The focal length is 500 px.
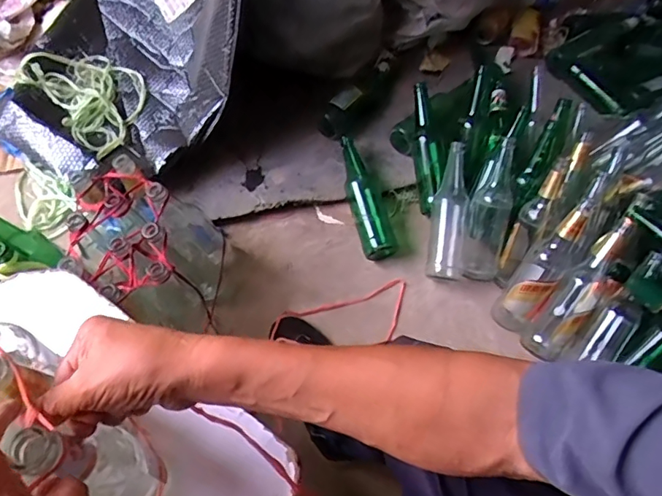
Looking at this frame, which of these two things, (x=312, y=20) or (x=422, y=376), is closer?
(x=422, y=376)

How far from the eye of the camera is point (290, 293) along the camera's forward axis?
0.934 meters

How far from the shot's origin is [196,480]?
535 mm

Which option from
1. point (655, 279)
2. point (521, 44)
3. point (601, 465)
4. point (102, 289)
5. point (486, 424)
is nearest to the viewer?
point (601, 465)

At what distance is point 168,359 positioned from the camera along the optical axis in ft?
1.103

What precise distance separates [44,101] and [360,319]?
2.364 ft

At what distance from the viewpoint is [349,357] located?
343 mm

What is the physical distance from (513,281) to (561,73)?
24.67 inches

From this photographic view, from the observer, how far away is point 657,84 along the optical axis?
115.8 centimetres

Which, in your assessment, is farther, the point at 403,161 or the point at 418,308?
the point at 403,161

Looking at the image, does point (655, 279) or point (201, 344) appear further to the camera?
point (655, 279)

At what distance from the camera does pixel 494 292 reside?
925 mm

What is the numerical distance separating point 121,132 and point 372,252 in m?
0.534

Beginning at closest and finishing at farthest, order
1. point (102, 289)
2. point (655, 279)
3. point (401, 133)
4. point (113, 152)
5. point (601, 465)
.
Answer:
point (601, 465), point (102, 289), point (655, 279), point (113, 152), point (401, 133)

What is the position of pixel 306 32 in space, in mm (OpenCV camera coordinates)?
(-50, -437, 1015)

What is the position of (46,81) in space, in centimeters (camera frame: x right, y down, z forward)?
(-54.0, -31.6, 95.1)

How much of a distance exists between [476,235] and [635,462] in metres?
0.684

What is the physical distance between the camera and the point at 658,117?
1.003 m

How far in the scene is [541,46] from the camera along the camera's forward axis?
4.177 ft

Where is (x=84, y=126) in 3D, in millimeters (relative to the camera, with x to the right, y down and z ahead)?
(-469, -231, 953)

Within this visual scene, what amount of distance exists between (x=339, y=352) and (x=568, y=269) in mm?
622

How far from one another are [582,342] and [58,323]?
31.56 inches

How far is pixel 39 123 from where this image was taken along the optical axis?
911mm
